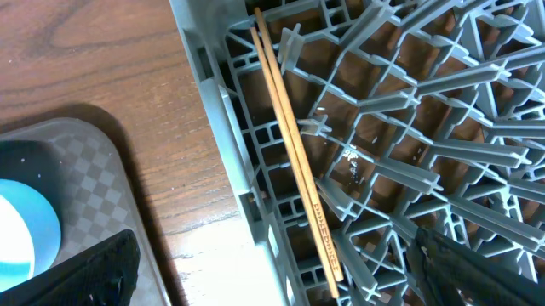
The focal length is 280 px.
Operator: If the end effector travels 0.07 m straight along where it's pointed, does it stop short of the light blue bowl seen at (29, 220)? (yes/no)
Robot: Yes.
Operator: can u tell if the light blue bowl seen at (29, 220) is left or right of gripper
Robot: left
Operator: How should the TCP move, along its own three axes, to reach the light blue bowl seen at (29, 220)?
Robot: Left 0.191 m / down 0.069 m / forward 0.101 m.
